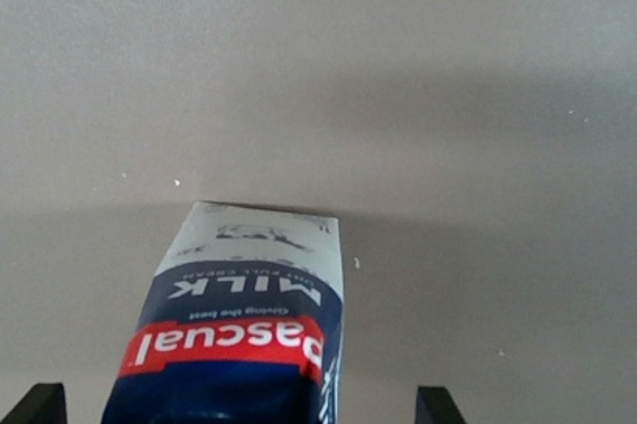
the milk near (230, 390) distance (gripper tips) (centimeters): 3.3
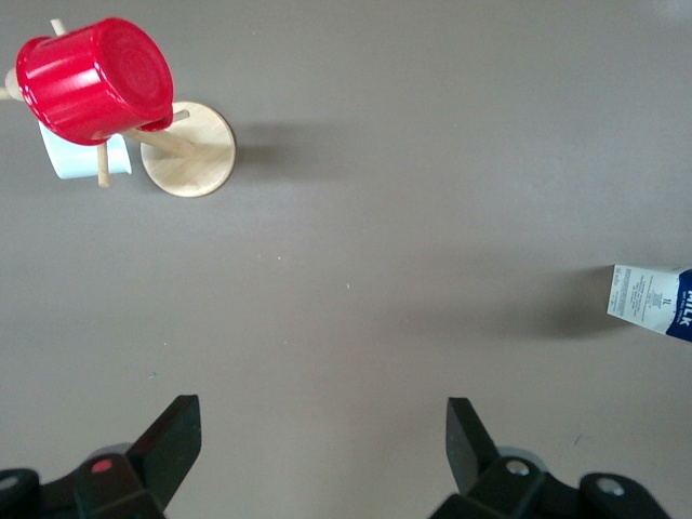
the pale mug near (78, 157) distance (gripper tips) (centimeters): 38.1
